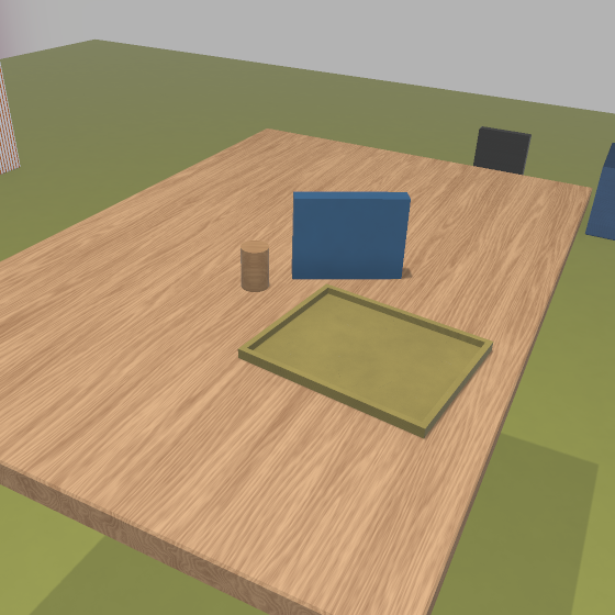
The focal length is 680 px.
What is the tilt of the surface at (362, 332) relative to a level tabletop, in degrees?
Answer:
approximately 0 degrees
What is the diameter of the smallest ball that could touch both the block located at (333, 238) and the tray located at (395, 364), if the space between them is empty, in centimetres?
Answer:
approximately 3.0 cm
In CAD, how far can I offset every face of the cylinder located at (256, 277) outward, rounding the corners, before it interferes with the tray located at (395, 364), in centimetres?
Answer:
approximately 5.9 cm
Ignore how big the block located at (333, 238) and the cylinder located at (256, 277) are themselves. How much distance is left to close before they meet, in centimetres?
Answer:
approximately 3.0 cm
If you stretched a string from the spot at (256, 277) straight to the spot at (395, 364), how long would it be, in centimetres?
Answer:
approximately 20.0 cm
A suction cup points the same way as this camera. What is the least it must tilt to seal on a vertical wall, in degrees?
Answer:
approximately 31 degrees
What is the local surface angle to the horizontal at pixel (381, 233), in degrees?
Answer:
approximately 90 degrees
